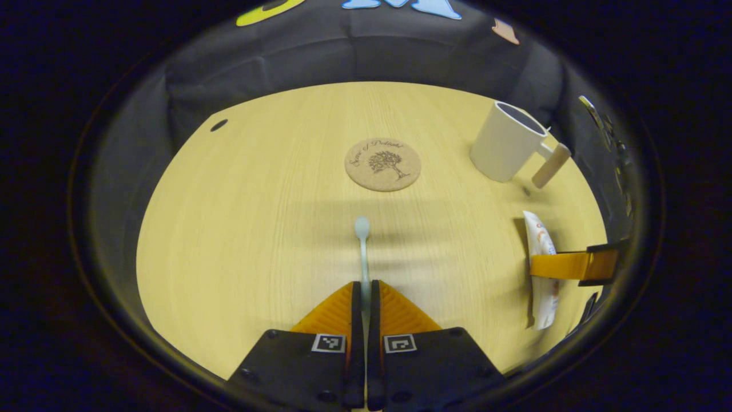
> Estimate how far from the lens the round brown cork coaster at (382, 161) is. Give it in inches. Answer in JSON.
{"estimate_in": 9.4}
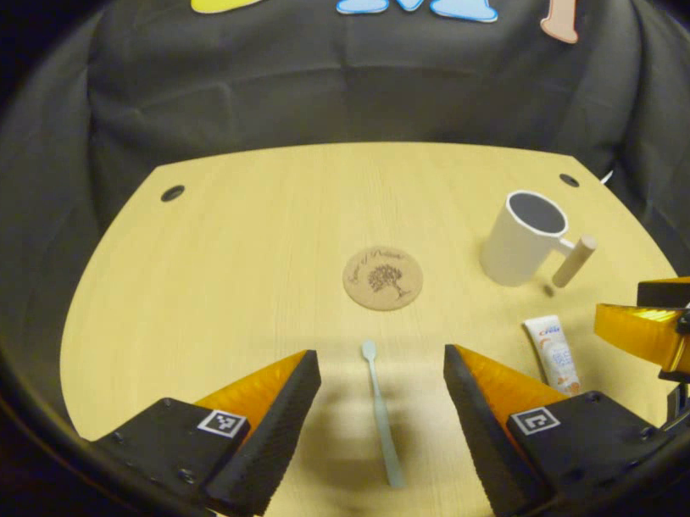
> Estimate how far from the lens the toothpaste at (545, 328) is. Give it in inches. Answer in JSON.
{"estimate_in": 10.7}
